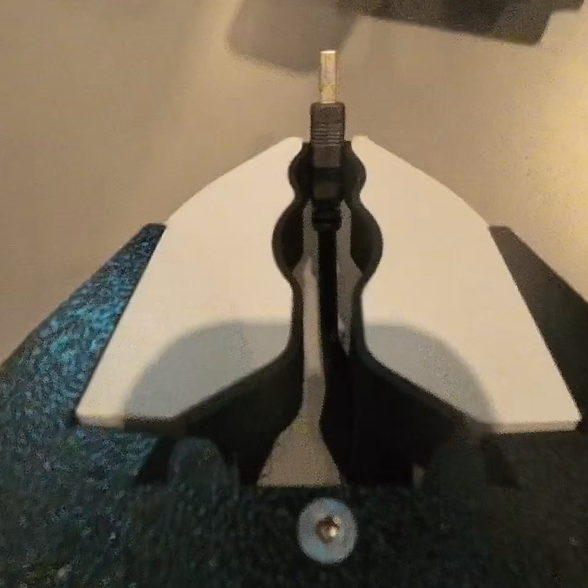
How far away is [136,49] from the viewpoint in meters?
0.205

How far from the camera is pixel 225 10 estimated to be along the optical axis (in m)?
0.189

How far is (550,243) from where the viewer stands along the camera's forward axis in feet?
0.498

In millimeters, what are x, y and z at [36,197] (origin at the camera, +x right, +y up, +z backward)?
(-114, 45, -225)

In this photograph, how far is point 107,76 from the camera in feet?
0.690

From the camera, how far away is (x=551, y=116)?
149 millimetres

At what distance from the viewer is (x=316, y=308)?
18.0 centimetres

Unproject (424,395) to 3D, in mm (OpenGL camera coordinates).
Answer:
(17, -12, -70)

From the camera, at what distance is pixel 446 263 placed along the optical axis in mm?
87

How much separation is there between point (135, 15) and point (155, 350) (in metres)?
0.190

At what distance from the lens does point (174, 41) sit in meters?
0.198

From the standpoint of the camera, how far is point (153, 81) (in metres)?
0.202

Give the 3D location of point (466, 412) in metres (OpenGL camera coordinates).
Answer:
(0.022, -0.014, -0.068)
